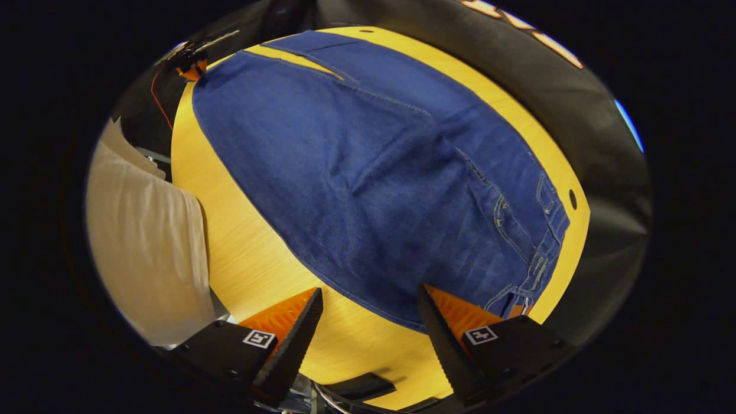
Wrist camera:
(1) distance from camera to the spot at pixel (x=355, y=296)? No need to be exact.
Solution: 14 centimetres
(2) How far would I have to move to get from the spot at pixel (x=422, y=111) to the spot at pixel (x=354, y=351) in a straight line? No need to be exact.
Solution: 30 centimetres
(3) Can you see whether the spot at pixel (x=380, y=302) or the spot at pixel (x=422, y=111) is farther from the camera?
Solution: The spot at pixel (x=422, y=111)
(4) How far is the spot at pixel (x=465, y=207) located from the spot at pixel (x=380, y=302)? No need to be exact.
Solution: 12 centimetres
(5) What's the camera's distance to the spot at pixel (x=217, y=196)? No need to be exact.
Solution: 16 centimetres
